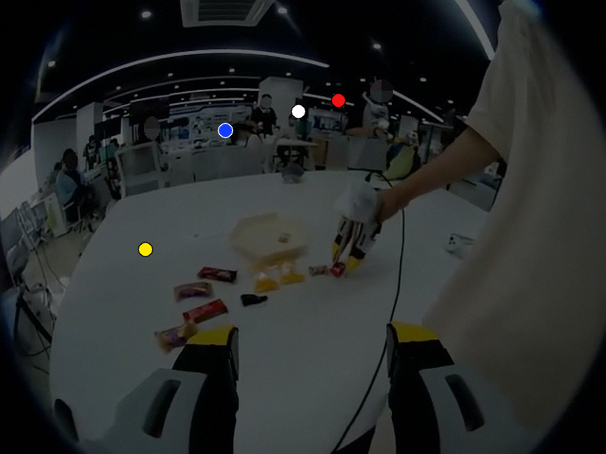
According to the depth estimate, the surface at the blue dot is 17 feet from the camera.
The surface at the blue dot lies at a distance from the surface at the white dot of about 10 feet.
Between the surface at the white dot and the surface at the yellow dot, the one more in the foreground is the surface at the yellow dot.
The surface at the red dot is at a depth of 17 feet.
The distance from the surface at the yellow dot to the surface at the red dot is 21 feet.
